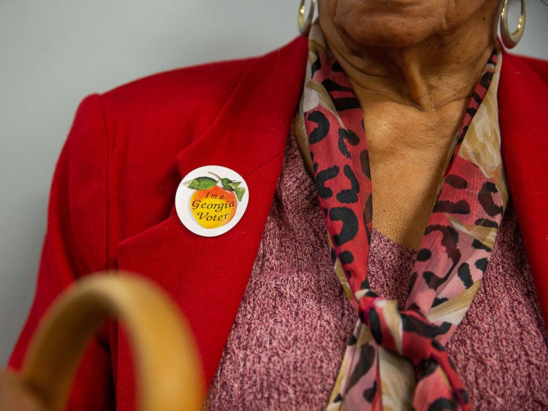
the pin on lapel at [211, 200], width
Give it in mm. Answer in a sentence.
The width across the pin on lapel at [211, 200] works out to 50 millimetres.
